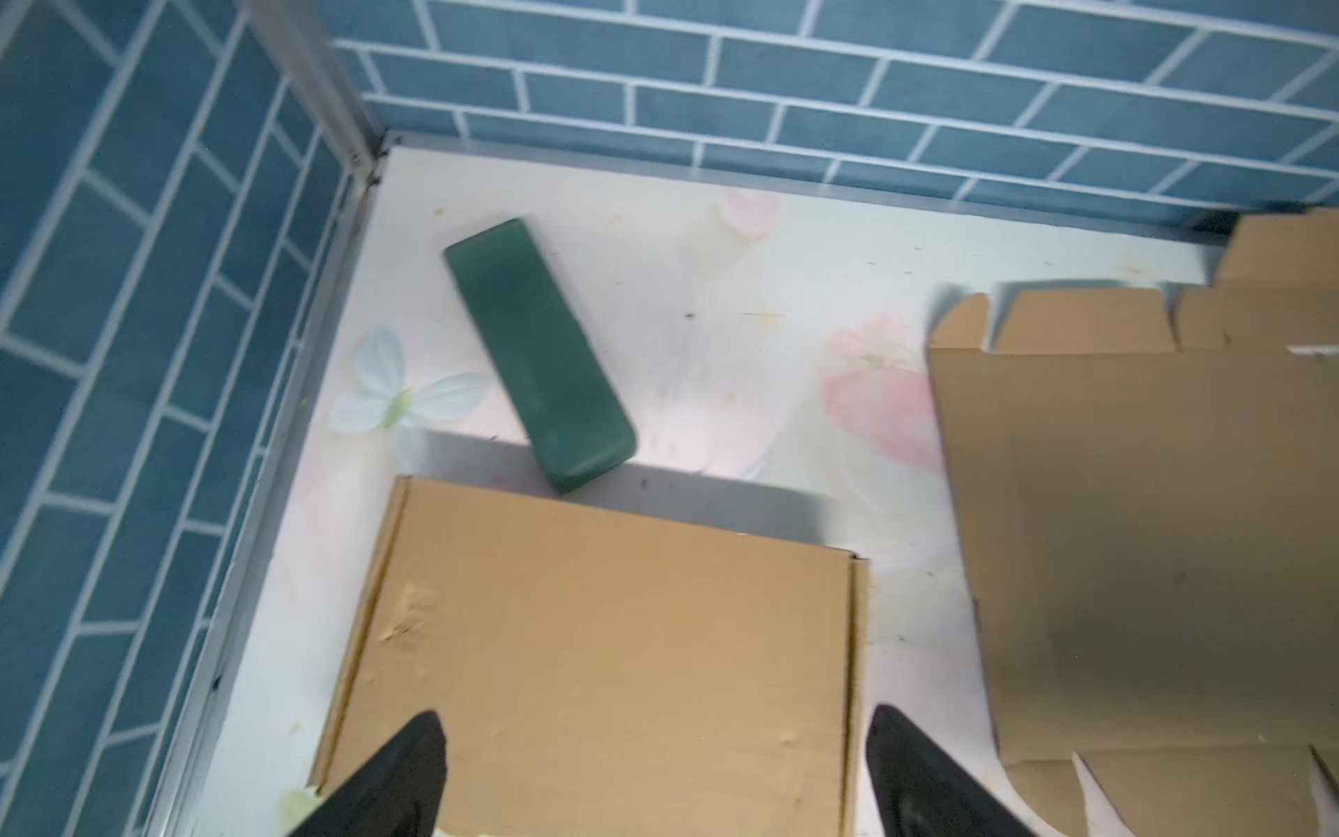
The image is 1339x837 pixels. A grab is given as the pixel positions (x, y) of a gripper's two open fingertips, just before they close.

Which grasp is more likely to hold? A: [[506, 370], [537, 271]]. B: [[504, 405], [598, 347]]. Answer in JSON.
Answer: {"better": "B", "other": "too_narrow"}

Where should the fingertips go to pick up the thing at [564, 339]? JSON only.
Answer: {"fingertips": [[487, 384], [594, 330]]}

